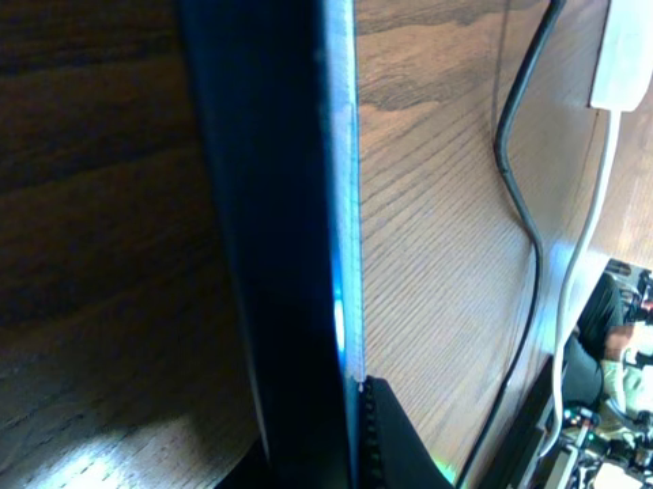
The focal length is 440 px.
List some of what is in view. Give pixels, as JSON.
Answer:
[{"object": "black cable", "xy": [524, 212]}]

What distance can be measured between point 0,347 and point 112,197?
0.083ft

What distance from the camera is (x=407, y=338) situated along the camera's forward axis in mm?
172

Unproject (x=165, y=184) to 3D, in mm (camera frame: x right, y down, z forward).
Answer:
(-26, -10, 74)

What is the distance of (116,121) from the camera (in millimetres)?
65

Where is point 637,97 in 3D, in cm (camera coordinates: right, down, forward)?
(20.5, -9.7, 28.0)

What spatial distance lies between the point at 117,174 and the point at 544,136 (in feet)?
0.751

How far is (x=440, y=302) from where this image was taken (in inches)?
7.41

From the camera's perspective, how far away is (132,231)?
0.237ft

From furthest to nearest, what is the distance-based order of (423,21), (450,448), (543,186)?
1. (450,448)
2. (543,186)
3. (423,21)

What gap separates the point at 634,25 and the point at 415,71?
0.722 ft

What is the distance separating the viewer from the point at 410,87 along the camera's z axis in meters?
0.121

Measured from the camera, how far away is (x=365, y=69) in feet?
0.342

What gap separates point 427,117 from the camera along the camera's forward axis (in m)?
0.133

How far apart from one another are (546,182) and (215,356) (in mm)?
241

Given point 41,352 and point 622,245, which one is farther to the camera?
point 622,245

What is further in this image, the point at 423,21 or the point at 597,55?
the point at 597,55

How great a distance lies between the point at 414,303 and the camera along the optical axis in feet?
0.552
